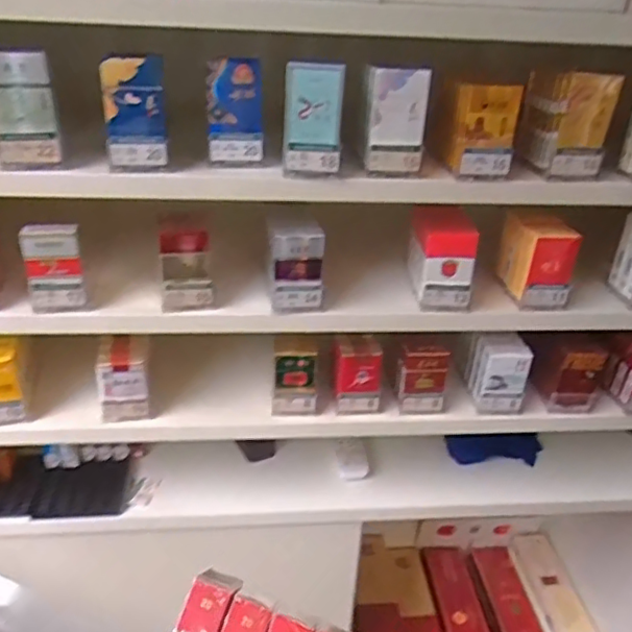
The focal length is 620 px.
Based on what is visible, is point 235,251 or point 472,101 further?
point 235,251

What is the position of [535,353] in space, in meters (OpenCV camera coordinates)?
(0.293, 0.049, 0.827)

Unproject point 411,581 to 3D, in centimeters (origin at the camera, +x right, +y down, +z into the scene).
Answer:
(22.3, 62.0, 144.6)

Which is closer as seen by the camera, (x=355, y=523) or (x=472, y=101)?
(x=472, y=101)

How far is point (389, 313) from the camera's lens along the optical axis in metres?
0.765

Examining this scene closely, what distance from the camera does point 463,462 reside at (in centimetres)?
100.4

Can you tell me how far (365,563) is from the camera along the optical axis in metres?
1.393

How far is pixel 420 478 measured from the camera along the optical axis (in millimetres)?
975

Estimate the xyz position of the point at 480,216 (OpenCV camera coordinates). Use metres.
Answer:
(0.192, -0.116, 0.724)

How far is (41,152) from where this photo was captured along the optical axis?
2.071 feet

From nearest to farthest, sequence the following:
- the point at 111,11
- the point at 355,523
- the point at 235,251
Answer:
the point at 111,11, the point at 235,251, the point at 355,523

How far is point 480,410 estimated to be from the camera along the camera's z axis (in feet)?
2.807

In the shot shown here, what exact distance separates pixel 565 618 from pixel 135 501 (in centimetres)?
98.9

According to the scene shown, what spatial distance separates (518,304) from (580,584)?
2.940 feet

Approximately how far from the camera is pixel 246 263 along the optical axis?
32.36 inches

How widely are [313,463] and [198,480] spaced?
181 millimetres

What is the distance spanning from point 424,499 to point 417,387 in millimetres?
228

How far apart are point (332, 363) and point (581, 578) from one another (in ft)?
3.011

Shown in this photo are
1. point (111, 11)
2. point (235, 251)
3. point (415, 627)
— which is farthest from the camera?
point (415, 627)

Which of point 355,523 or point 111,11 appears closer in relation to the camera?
point 111,11

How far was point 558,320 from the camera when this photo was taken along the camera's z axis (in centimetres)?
77.7

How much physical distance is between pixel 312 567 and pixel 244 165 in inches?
24.98

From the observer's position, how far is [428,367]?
816 mm
